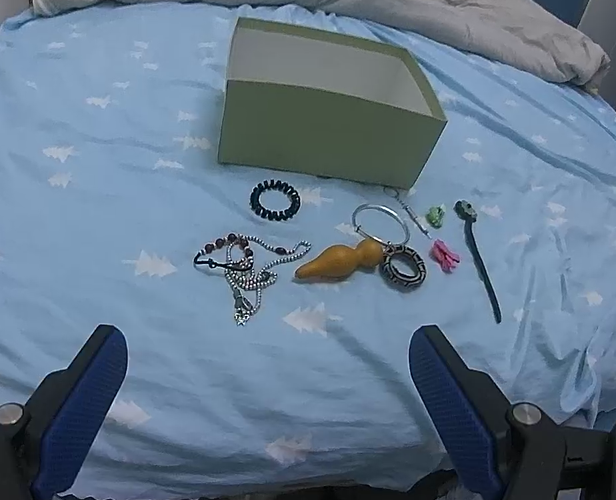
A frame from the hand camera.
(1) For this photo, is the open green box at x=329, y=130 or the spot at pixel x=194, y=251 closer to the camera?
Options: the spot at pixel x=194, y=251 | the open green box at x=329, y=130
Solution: the spot at pixel x=194, y=251
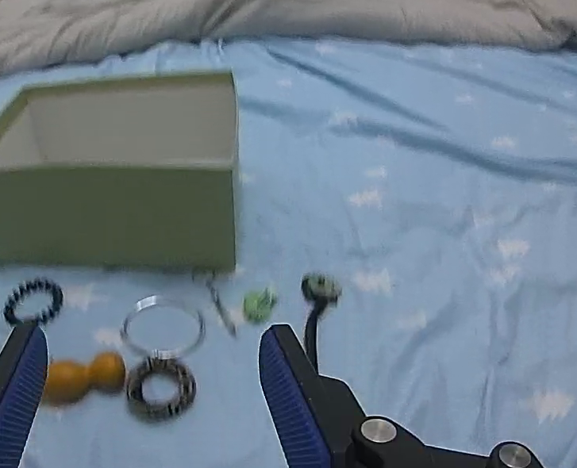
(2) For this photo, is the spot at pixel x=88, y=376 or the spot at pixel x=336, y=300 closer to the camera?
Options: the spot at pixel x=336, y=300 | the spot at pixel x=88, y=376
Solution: the spot at pixel x=88, y=376
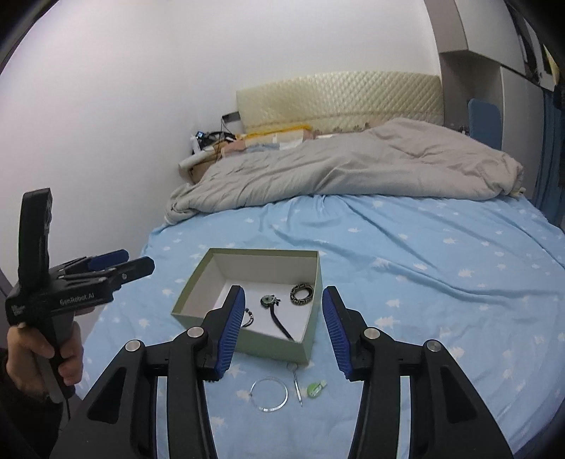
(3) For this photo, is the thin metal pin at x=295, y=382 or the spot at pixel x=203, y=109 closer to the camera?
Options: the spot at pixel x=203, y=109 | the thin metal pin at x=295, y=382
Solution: the thin metal pin at x=295, y=382
